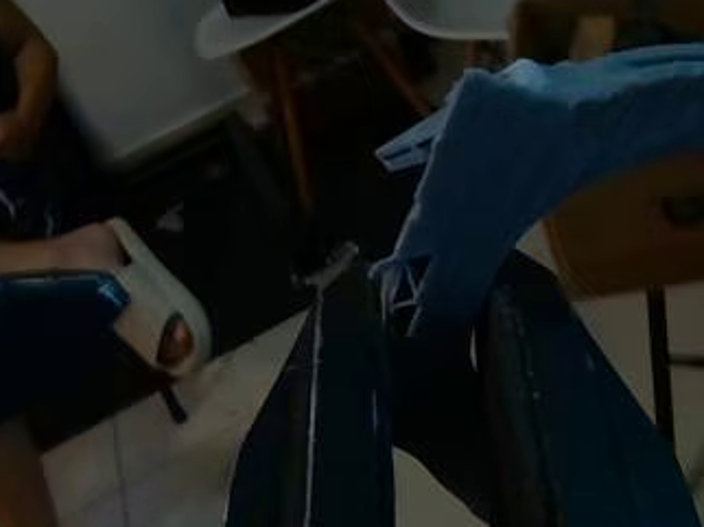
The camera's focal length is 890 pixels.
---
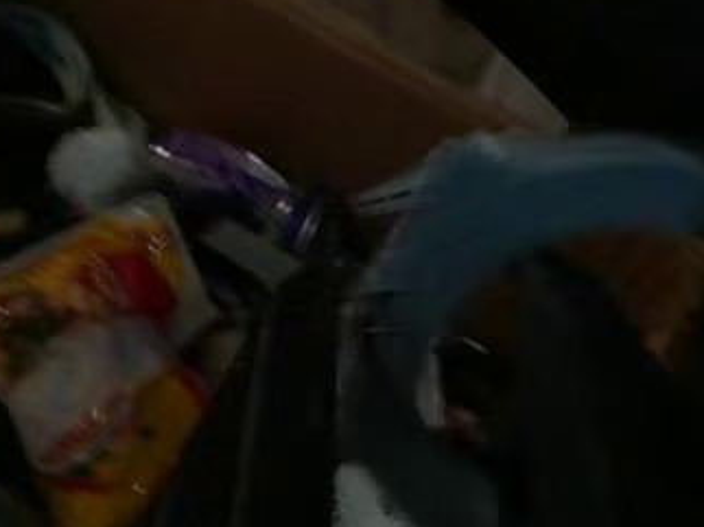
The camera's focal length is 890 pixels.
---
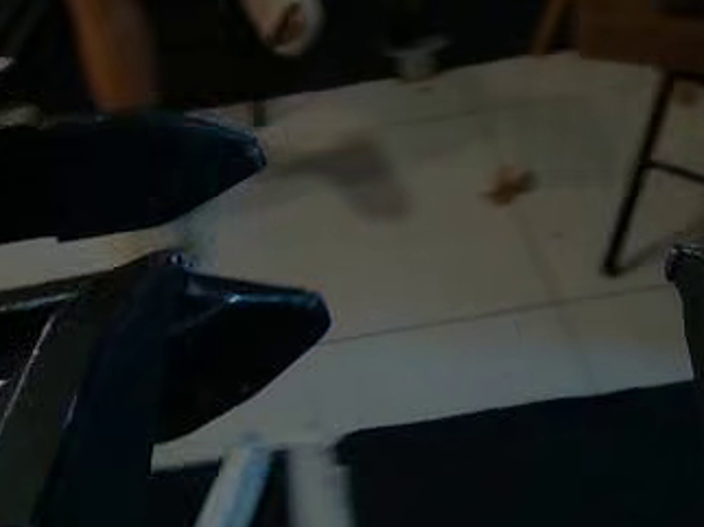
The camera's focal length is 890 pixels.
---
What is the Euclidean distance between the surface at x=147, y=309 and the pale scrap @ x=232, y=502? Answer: roughly 99.3 cm
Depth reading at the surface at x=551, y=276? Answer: I'd estimate 127.9 cm.
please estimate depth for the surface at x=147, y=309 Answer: 9.6 cm, roughly.
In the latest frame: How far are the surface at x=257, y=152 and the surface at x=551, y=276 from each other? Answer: Approximately 113.7 cm.
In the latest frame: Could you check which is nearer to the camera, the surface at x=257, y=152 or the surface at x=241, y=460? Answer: The surface at x=257, y=152 is closest.
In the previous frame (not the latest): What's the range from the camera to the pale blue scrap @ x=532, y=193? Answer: The depth is 9.6 cm.
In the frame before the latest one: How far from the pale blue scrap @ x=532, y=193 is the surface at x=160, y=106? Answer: 36.8 cm
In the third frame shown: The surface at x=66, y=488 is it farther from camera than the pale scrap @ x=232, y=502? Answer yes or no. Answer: no
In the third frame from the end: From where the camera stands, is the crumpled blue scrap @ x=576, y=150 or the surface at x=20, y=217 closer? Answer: The crumpled blue scrap @ x=576, y=150 is nearer.
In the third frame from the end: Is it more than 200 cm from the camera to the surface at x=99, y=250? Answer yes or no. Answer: no
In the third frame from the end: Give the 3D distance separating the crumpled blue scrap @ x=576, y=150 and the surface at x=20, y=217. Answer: Estimated: 127.5 cm.
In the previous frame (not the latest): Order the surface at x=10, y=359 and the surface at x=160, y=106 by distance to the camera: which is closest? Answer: Should be the surface at x=10, y=359.
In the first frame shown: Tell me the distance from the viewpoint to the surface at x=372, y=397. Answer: 7.8 cm.
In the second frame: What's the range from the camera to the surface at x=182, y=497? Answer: 7.3 cm from the camera.
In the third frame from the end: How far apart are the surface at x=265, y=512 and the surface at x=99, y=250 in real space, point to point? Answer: They're about 100.6 cm apart.
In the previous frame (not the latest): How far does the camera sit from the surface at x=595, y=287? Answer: Roughly 9.4 cm.
